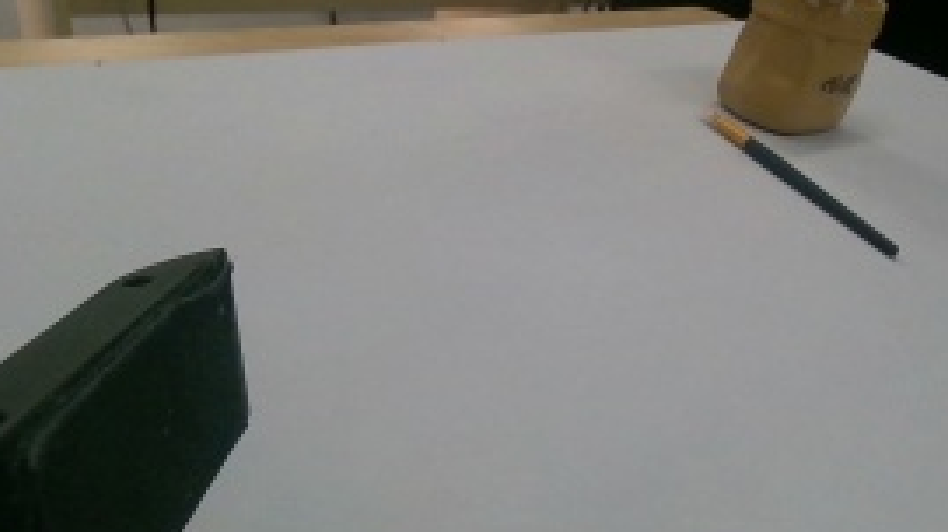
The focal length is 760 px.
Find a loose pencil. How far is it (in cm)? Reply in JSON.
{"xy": [802, 180], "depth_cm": 37.6}
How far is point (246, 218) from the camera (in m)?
0.276
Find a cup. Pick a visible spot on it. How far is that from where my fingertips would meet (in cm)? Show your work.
Where the fingertips would meet: at (604, 312), depth ≈ 11.2 cm
Cup: at (802, 54), depth ≈ 41.9 cm
Forward = object depth − fingertip depth = 41.9 − 11.2 = 30.7 cm
Right of the fingertips ≈ 14.0 cm
Down from the fingertips ≈ -12.5 cm
Straight-line distance = √(forward² + right² + down²) = √(30.7² + 14.0² + (-12.5)²) = 36.0 cm
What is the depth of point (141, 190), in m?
0.278
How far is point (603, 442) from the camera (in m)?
0.212
